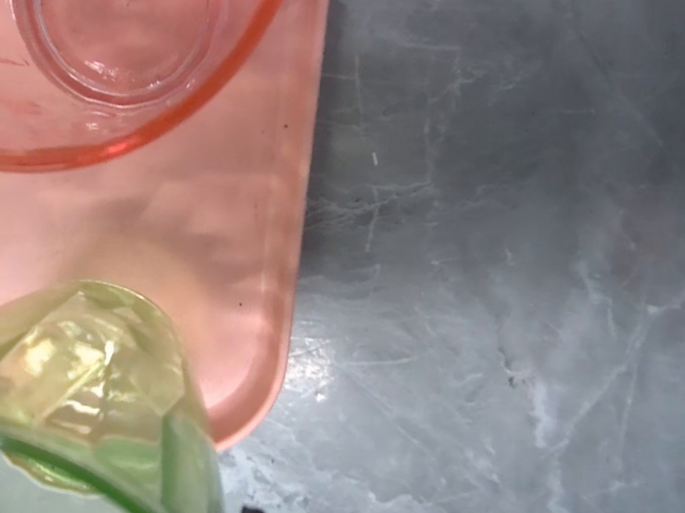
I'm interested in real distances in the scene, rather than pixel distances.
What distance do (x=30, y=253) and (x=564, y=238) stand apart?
0.577 feet

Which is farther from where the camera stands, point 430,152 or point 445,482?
point 445,482

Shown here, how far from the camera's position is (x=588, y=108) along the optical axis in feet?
0.621

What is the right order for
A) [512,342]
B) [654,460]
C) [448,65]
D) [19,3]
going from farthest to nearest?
[654,460] → [512,342] → [448,65] → [19,3]

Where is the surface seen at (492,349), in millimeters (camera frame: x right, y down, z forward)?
(48, 30, 200)

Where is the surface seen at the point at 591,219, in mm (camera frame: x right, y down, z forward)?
(78, -12, 198)

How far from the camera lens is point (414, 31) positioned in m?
0.171

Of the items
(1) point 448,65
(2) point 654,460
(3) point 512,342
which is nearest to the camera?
(1) point 448,65

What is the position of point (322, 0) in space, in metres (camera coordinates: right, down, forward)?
(-0.007, -0.069, 0.152)

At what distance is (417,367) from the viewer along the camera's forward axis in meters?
0.195

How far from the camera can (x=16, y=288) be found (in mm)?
155

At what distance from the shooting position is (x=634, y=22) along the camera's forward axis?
18.7 centimetres

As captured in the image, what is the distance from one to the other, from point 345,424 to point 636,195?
0.390ft

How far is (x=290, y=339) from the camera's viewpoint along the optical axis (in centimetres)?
18.2

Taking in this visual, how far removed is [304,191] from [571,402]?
12.1 centimetres

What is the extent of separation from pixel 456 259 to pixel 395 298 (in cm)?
2.3

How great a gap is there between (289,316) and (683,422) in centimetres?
14.8

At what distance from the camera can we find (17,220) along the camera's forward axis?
15.1cm

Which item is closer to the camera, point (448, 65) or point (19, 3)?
point (19, 3)

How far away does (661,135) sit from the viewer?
197 mm

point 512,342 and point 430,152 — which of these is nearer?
point 430,152

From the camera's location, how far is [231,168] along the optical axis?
0.535 ft

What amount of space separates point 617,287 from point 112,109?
0.577 feet
